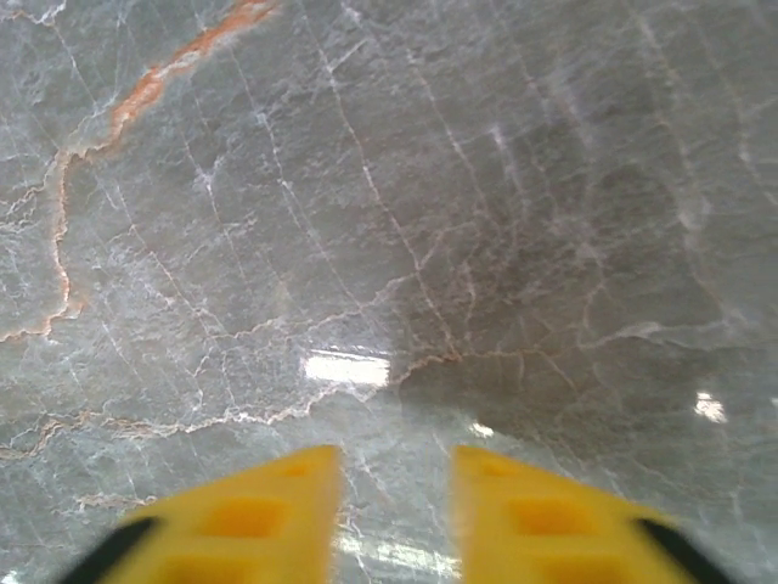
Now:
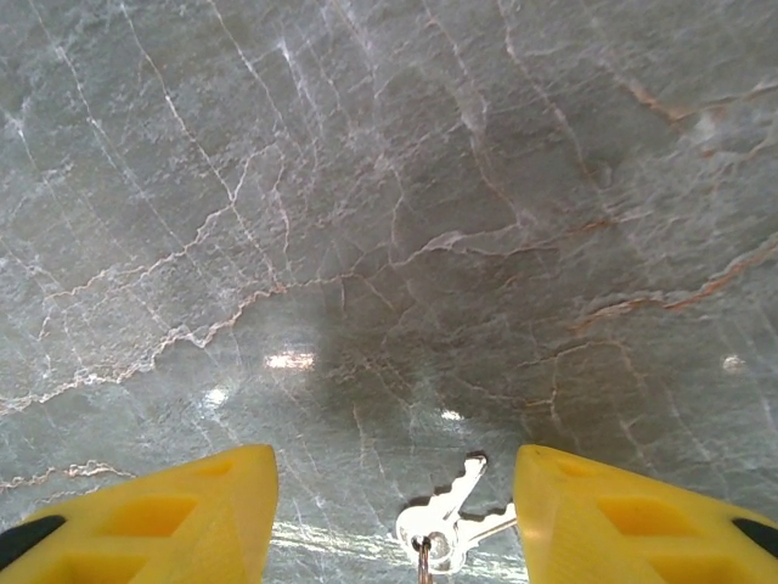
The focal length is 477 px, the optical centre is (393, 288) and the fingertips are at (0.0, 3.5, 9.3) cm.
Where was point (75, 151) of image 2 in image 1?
[261, 208]
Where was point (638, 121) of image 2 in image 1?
out of view
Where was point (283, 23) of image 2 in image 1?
[500, 110]
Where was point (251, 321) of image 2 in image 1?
[418, 383]
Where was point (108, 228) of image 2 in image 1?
[283, 281]
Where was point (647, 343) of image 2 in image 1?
out of view
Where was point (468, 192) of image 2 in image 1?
[674, 287]
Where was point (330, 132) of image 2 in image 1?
[533, 216]
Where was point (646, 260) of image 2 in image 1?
out of view
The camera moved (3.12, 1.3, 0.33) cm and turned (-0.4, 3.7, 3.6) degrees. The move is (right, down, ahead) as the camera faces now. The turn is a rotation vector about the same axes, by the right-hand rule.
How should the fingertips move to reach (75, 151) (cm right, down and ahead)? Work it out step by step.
In image 1: (261, 208)
Lens distortion: small
Corrected for the turn = (261, 208) rotated by (0.4, -3.7, -3.6) degrees = (222, 212)
Parallax in x = 222 - 75 = 147 px
Pixels from centre = 222 - 393 = -171 px
Depth = (focal length · move right - pixels from centre · move ahead) / parallax = (477 · 3.12 - (-171) · 0.33) / 147 = (1488.24 - (-56.43)) / 147 = 1544.67 / 147 = 10.5 cm
Right of the camera = (x - centre x) · depth / focal length = (75 - 393) · 10.5 / 477 = -7.0 cm
Down from the camera = (y - centre y) · depth / focal length = (151 - 288) · 10.5 / 477 = -3.0 cm
From the fingertips = (right, down, depth) - fingertips = (-7.0, -3.0, 10.5) - (0.0, 3.5, 9.3) = (-7.0, -6.5, 1.2) cm
Between the fingers? no
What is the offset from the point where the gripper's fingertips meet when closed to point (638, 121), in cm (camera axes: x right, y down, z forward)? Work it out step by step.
In image 1: out of view, so can't triangulate
Estimated depth ≈ 7.4 cm
Right of the camera = (x - centre x) · depth / focal length = (638 - 393) · 7.4 / 477 = 3.8 cm
Down from the camera = (y - centre y) · depth / focal length = (121 - 288) · 7.4 / 477 = -2.6 cm
From the fingertips = (right, down, depth) - fingertips = (3.8, -2.6, 7.4) - (0.0, 3.5, 9.3) = (3.8, -6.1, -1.9) cm
Between the fingers? no
